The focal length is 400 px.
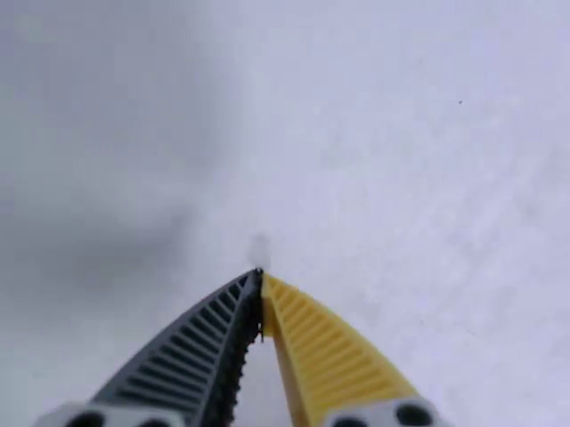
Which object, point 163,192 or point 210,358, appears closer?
point 210,358

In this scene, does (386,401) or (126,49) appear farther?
(126,49)

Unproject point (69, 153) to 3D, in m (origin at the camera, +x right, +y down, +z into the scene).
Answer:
(-0.076, -0.022, 0.142)

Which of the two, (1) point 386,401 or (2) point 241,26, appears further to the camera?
(2) point 241,26

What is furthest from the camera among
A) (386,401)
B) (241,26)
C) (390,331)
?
(390,331)

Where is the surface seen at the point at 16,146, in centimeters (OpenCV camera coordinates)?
(-9.4, -2.4, 14.1)

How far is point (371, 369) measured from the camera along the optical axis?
89mm

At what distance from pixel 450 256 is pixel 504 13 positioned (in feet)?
0.280

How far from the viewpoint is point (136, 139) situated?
140mm

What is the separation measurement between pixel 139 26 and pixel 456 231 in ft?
0.432

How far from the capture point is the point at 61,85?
13.3 cm

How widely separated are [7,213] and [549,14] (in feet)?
0.648

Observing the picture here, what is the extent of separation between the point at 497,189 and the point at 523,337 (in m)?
0.072

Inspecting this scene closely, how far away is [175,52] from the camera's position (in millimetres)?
129

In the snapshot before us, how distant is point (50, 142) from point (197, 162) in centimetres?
5.1

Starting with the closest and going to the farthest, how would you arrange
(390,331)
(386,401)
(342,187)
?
1. (386,401)
2. (342,187)
3. (390,331)

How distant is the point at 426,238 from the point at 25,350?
17.7 centimetres

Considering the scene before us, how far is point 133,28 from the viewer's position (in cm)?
12.7

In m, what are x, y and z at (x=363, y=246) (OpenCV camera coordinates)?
(0.031, 0.013, 0.157)

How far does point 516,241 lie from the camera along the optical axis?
0.509ft

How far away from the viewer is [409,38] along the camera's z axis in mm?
127

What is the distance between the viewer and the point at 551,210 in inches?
5.90

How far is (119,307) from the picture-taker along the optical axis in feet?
0.551
